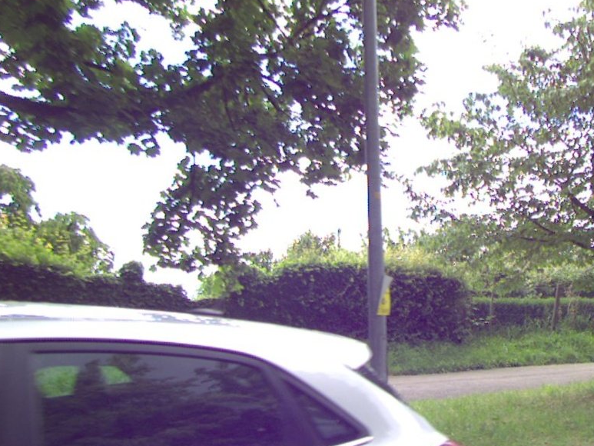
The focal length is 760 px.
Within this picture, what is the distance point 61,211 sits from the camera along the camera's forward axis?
21.6m

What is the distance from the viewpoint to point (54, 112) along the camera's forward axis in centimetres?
637

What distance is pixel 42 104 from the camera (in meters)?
6.45

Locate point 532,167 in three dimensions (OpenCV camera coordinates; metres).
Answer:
(3.08, -0.69, 9.86)

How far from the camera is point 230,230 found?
8296mm

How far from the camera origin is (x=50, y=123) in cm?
654

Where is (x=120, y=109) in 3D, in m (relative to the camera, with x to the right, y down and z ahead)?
(-1.40, -0.86, 6.28)

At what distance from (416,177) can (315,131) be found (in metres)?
3.52

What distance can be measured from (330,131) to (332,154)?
1.08 feet

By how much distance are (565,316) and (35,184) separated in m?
16.5

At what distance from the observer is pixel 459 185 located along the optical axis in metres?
9.39

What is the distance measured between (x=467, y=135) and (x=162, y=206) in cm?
572

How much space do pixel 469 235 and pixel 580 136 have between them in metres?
2.05

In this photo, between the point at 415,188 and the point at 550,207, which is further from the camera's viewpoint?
the point at 415,188

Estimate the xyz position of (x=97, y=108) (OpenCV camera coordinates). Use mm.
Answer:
(-1550, -846, 6171)

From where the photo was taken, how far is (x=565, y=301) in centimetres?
2191

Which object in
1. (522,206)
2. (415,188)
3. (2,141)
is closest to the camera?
(2,141)

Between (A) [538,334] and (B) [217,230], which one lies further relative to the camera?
(A) [538,334]

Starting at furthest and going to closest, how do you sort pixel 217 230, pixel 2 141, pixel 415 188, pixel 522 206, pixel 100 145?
pixel 415 188 > pixel 522 206 > pixel 217 230 > pixel 2 141 > pixel 100 145

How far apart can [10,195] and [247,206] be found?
16738 millimetres

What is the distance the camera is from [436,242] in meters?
11.7

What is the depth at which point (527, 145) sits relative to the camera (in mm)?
10857

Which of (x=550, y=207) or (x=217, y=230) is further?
(x=550, y=207)
